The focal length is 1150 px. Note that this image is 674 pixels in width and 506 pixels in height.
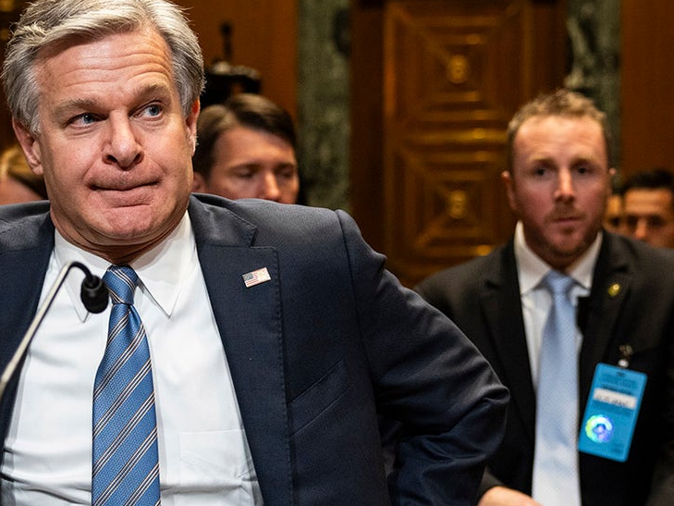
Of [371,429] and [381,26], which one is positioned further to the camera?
[381,26]

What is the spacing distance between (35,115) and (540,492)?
1.56 metres

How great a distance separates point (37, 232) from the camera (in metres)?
2.00

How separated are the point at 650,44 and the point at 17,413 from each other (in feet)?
19.9

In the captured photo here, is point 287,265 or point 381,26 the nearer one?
point 287,265

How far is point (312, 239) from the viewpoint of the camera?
2.01 m

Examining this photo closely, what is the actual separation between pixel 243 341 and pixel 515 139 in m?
1.46

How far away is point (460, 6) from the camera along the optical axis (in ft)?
24.2

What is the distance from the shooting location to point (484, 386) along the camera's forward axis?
6.65 feet

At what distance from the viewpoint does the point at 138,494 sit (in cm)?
175

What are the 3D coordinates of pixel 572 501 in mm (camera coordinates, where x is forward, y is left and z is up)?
(2815, -569, -601)

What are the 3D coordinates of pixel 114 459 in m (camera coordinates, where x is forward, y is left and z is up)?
(1.76, 0.34, -0.32)

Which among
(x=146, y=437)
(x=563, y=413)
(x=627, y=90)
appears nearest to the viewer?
(x=146, y=437)

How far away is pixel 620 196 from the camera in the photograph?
20.2 feet

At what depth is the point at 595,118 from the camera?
311cm

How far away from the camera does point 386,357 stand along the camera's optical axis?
6.58ft

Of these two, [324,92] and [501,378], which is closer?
[501,378]

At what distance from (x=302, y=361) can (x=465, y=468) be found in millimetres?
343

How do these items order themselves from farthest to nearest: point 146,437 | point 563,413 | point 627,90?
point 627,90 → point 563,413 → point 146,437

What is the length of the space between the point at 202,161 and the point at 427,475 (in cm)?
157

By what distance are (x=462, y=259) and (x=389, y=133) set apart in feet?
3.07

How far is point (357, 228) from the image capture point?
208 cm

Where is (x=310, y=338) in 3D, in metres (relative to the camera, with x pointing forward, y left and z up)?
(1.94, 0.05, -0.14)
